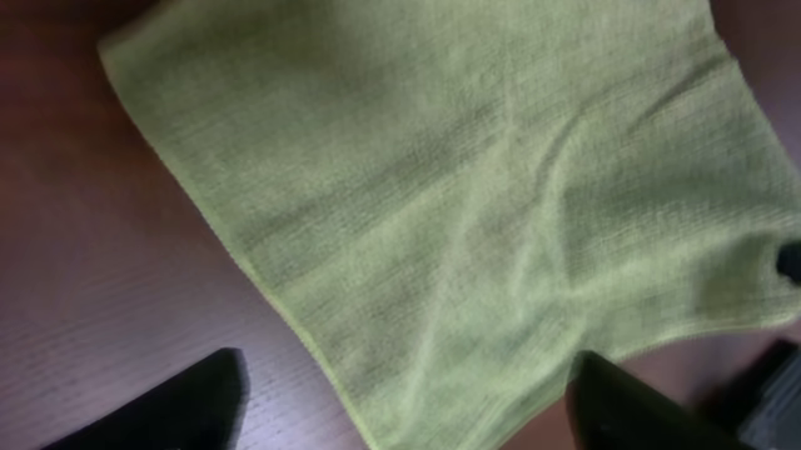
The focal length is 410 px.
Prompt: How far away along the pointing direction is the green cloth at (484, 174) from the gripper fingertips?
(A) 15.0 cm
(B) 10.3 cm
Response: (A) 15.0 cm

Prompt: Camera view: the green cloth at (484, 174) left or right of the gripper?
(A) left
(B) right
Response: (B) right

